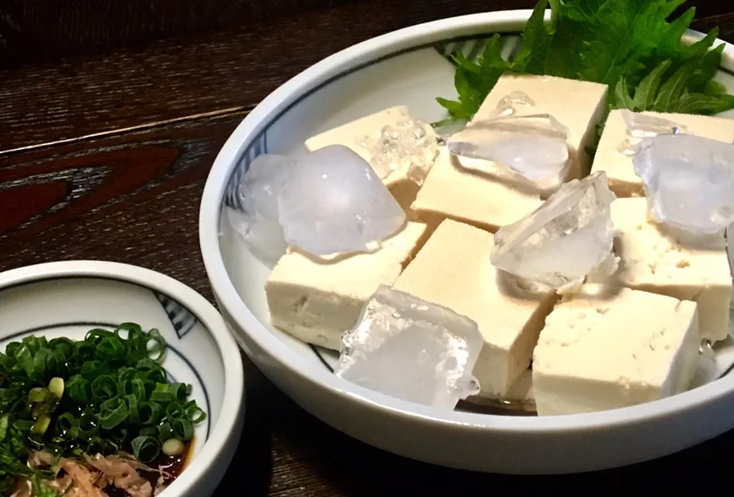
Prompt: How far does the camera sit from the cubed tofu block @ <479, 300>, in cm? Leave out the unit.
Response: 34.7

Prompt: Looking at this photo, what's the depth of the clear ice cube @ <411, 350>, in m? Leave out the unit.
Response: 0.335

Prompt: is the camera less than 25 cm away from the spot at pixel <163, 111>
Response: no

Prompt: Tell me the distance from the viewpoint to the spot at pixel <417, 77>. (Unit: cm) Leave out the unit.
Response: 44.5

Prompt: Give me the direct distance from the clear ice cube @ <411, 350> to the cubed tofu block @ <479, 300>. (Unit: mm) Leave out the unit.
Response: 27

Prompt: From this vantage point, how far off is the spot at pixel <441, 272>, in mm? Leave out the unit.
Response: 356

